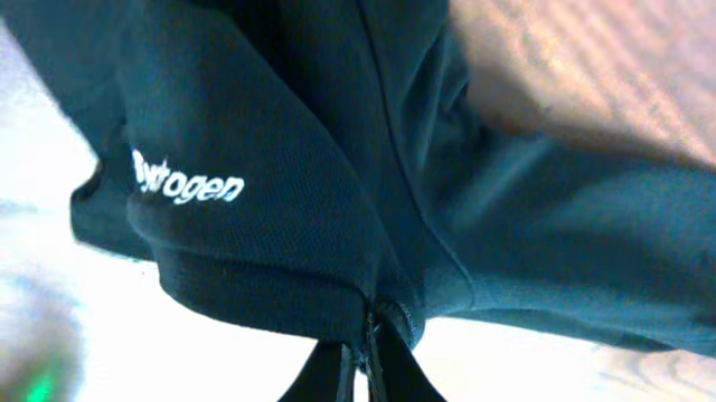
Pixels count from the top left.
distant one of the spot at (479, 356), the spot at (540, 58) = the spot at (479, 356)
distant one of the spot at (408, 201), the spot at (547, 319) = the spot at (547, 319)
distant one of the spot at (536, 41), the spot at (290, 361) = the spot at (290, 361)
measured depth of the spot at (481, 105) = 230 mm
